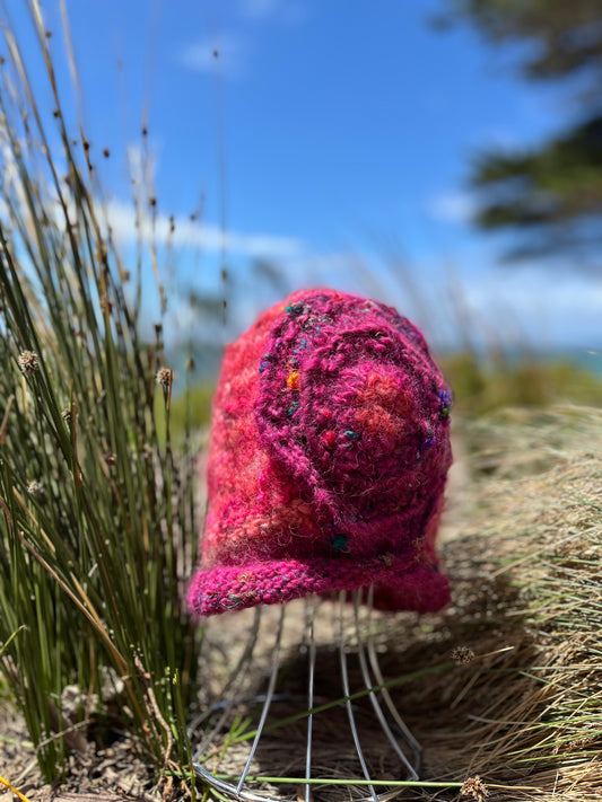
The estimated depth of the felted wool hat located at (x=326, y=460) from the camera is 28.0 in.
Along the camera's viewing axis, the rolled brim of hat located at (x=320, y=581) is 28.0 in out.
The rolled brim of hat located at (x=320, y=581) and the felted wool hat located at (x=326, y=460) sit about 3.7 in from each other.
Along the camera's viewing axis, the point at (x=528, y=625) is 33.7 in out.
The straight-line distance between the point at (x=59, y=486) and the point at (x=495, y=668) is 17.5 in.
